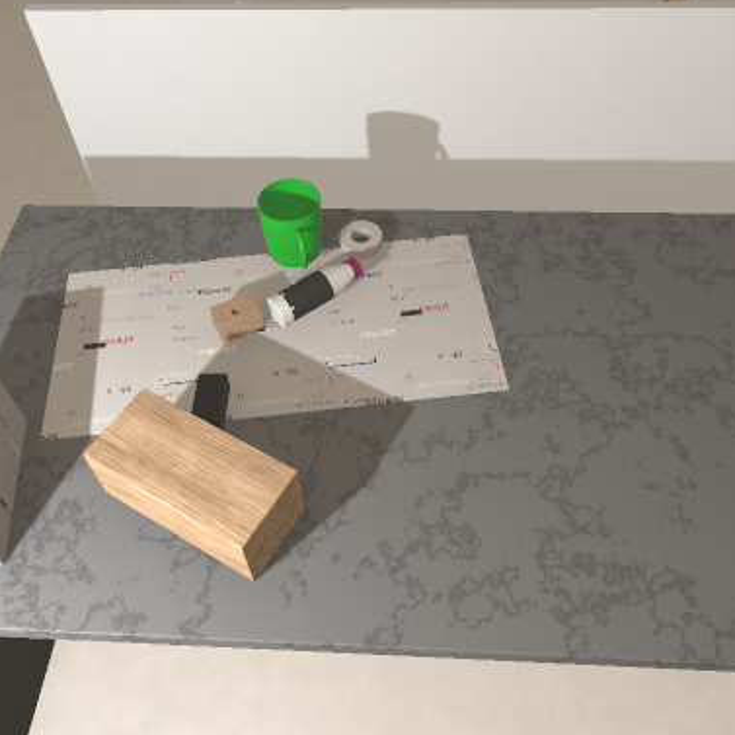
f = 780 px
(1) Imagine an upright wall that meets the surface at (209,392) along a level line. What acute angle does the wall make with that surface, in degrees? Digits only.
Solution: 90
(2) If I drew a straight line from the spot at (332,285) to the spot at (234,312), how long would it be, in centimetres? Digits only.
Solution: 14.3
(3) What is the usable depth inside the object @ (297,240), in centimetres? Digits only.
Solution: 9.9
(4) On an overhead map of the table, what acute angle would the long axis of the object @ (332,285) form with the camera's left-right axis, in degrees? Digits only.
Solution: 38
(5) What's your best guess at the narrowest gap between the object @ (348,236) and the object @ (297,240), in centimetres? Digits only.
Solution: 2.8
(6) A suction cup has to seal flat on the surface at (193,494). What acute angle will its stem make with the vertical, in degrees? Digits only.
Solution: 0
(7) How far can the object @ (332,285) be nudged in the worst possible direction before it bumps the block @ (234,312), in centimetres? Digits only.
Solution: 1.5
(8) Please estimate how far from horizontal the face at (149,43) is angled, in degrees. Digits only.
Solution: 90
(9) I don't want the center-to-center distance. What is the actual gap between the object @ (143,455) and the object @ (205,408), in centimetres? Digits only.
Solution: 1.5
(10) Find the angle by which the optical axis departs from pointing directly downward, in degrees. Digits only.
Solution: 36
